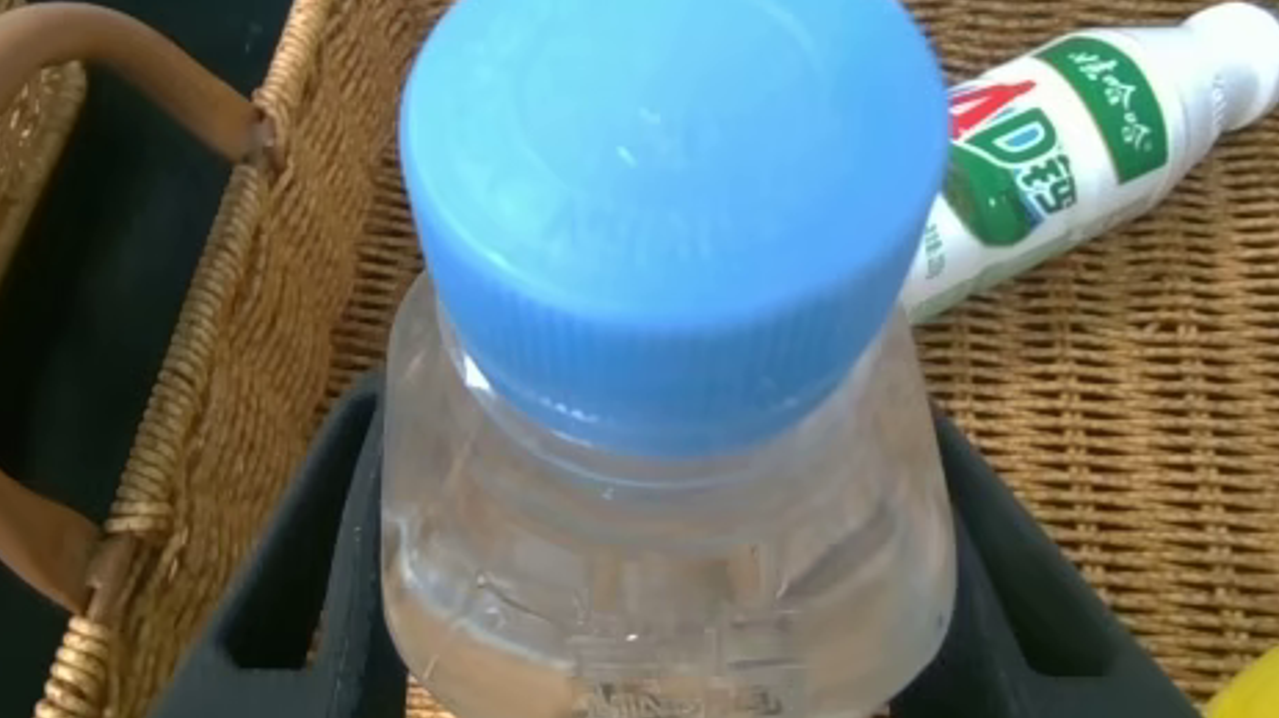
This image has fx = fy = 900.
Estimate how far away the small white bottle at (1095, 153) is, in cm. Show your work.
Actual size ≈ 4.8 cm
Edge pixels: (1041, 46), (1128, 219)
Apparent size = sqrt((1128 - 1041)^2 + (219 - 46)^2) = 194 px
Depth = focal length * actual size / apparent size = 900 * 4.8 / 194 = 22.3 cm
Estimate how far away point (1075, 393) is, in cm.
23.7
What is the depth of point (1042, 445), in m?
0.233
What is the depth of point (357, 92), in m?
0.254
